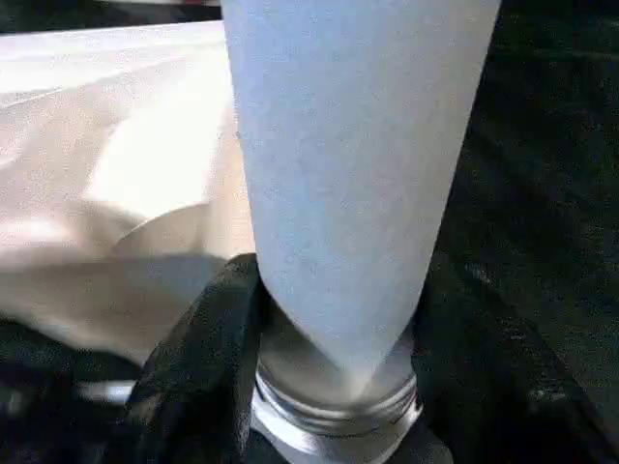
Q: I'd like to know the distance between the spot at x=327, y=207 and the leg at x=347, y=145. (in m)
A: 0.011 m
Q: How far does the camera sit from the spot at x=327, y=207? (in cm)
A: 6.2 cm
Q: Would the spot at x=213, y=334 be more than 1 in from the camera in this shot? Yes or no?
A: yes
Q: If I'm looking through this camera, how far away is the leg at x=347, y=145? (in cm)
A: 5.5 cm
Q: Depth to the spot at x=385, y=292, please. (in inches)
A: 2.9 in
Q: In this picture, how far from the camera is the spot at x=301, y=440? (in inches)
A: 4.0 in
